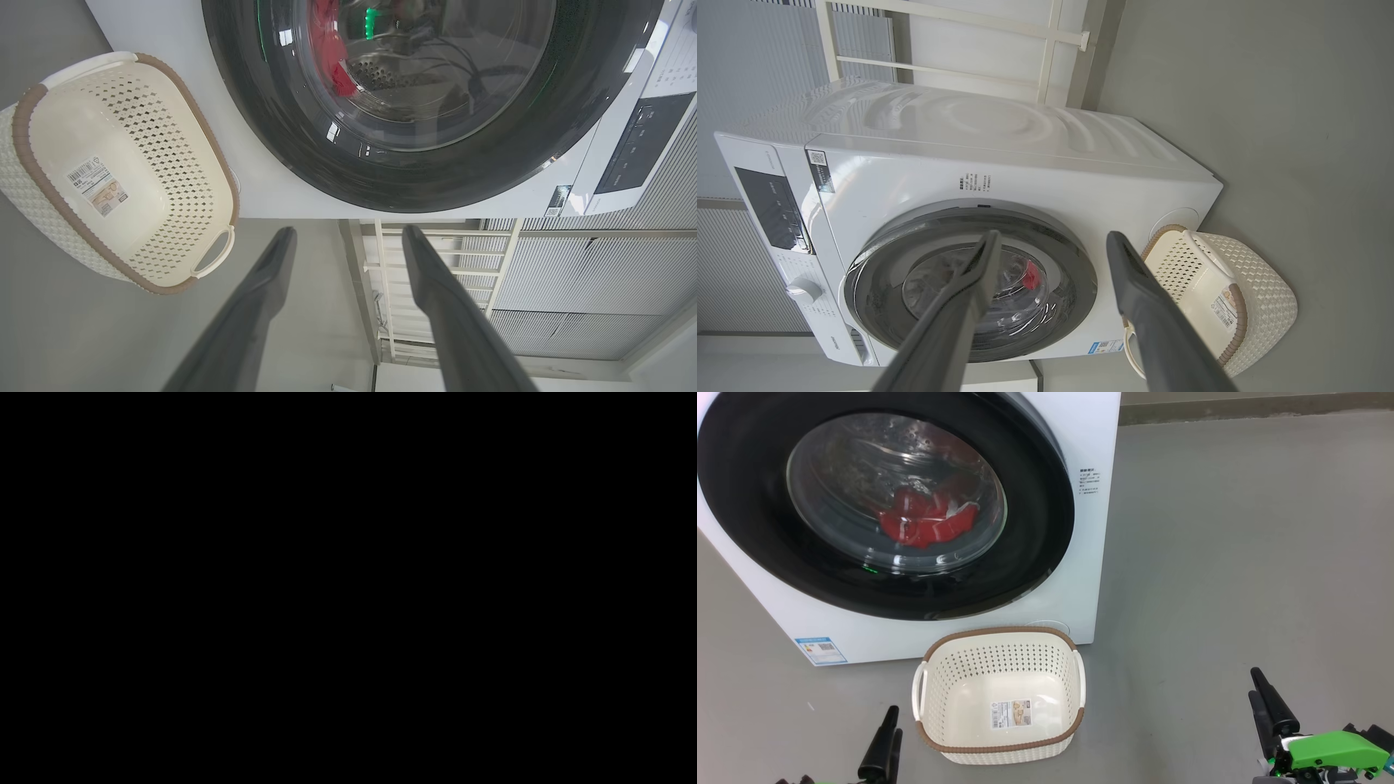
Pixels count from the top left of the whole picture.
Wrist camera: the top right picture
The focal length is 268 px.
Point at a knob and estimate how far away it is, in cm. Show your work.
Pixel: (803, 290)
Endpoints: (793, 280), (814, 300)
Apparent size = √((814 − 793)² + (300 − 280)²) = 29 px
True size ≈ 5.2 cm
Depth = focal length × true size ÷ apparent size = 268 × 5.2 ÷ 29 = 48.1 cm
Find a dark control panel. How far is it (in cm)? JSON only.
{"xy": [773, 212], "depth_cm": 39.6}
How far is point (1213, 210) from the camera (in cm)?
54.2
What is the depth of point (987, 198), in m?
0.43
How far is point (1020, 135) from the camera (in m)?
0.51
